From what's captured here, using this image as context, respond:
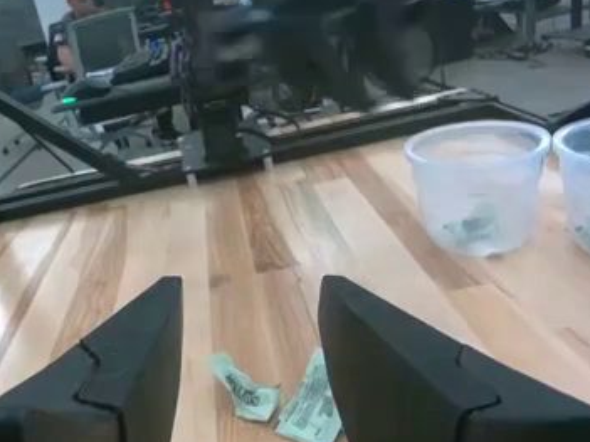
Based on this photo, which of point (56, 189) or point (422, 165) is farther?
point (56, 189)

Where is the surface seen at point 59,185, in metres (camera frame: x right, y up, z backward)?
(-0.341, 0.051, -0.749)

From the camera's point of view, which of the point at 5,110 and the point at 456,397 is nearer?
the point at 456,397

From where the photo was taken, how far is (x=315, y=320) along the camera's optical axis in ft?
1.367

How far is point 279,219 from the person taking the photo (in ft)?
1.922

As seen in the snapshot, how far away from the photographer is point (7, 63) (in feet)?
13.106

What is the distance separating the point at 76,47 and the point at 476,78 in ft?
8.873

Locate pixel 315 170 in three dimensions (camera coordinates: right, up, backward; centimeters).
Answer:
(2.3, 6.4, -70.3)

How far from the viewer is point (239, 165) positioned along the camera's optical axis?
736 millimetres

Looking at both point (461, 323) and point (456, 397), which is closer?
point (456, 397)

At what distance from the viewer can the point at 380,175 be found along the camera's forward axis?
652mm

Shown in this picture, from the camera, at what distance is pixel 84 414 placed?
0.050 meters

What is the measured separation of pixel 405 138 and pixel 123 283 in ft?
1.421

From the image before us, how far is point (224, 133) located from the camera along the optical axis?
736 mm

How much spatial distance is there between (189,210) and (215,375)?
30.3 cm

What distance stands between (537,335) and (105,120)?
105.5cm

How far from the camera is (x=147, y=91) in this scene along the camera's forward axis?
3.910ft

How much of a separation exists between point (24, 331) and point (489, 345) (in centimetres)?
36.5

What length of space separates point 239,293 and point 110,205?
321 millimetres

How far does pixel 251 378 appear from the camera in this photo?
36.6 centimetres

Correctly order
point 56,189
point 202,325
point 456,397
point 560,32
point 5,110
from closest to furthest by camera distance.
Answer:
point 456,397 < point 202,325 < point 5,110 < point 56,189 < point 560,32

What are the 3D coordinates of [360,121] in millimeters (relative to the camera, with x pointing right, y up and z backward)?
(90, 142, -805)

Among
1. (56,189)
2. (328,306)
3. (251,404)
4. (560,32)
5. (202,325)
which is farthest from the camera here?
(560,32)
